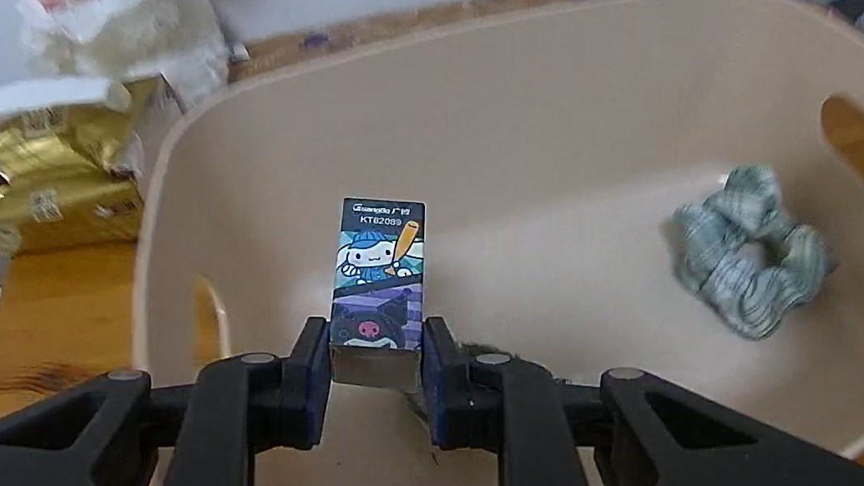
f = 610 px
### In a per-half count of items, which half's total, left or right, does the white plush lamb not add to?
right

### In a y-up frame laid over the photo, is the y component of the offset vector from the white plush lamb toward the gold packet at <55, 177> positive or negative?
negative

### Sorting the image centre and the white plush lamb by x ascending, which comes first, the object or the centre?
the object

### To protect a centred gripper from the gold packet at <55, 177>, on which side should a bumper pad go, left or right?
left

